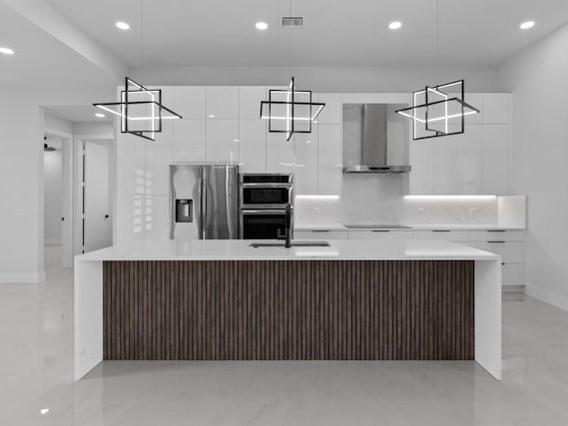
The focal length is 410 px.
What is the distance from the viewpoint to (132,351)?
3.19 meters

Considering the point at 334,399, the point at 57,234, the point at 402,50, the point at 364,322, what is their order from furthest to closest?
the point at 57,234, the point at 402,50, the point at 364,322, the point at 334,399

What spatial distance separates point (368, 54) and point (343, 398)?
4.59 m

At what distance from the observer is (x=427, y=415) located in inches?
90.1

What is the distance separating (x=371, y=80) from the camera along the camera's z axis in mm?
6074

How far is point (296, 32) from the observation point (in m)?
4.88

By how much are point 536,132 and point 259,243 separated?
13.2 ft

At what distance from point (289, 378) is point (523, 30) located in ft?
15.7

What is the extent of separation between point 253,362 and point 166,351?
27.1 inches

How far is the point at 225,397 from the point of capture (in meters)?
2.53

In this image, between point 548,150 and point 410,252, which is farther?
point 548,150

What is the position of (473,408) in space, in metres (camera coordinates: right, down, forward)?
(1.12, 1.15, 2.37)

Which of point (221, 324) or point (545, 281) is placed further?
point (545, 281)

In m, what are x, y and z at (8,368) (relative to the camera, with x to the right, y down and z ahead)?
(-2.02, 1.14, 3.01)

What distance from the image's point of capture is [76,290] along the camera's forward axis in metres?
2.84

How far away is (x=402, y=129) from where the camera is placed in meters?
5.68

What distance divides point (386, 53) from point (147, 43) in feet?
10.4

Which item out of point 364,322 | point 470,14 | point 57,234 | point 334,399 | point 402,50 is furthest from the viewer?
point 57,234

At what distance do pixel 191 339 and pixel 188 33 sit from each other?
3.63m

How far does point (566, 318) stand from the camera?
429cm

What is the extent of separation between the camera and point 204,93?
5.53m

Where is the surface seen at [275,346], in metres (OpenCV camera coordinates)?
(-0.07, 1.05, 3.18)

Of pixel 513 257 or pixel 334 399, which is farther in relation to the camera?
pixel 513 257
